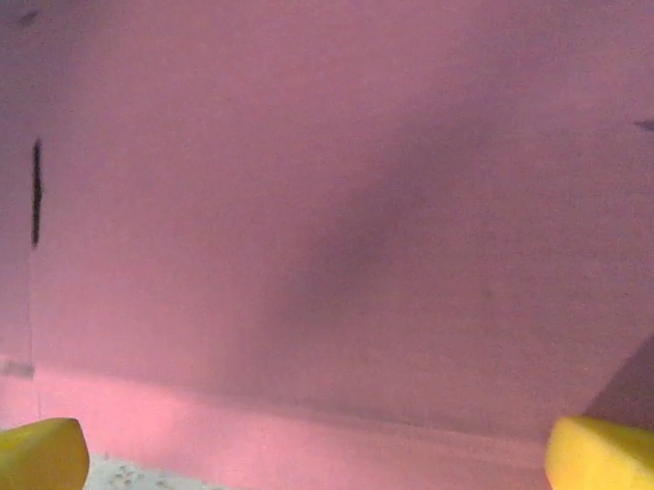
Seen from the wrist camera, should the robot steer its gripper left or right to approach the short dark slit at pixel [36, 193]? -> left
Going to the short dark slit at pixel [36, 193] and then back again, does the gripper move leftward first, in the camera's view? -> yes
